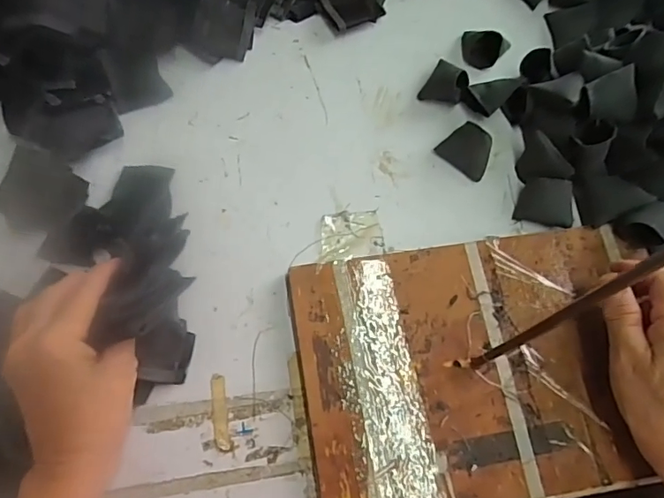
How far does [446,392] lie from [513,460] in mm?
59

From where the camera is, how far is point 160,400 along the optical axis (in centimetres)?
34.0

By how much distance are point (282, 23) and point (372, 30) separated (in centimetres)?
8.2

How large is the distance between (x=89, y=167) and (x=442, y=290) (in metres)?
0.289

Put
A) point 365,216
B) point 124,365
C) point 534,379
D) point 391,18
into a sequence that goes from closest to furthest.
point 124,365
point 534,379
point 365,216
point 391,18

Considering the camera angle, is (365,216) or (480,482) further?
(365,216)

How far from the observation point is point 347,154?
415 mm

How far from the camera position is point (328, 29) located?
1.501 ft

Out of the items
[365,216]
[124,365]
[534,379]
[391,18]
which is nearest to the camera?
[124,365]

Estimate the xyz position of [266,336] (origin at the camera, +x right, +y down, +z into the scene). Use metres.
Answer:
(-0.047, 0.063, 0.361)

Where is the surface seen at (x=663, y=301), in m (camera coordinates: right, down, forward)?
(0.207, 0.033, 0.315)

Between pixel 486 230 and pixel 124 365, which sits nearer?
pixel 124 365

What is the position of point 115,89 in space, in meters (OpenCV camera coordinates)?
(-0.179, -0.132, 0.416)

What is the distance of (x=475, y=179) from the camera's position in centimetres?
41.2

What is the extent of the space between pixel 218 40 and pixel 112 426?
321mm

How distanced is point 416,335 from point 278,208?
0.470ft

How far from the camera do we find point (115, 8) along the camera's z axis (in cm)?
41.5

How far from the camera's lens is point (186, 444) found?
333mm

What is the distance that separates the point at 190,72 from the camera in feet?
1.419

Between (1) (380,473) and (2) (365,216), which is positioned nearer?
(1) (380,473)

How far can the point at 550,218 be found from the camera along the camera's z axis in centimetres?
39.4

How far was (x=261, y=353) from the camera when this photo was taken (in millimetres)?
356

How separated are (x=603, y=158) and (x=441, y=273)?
6.23 inches
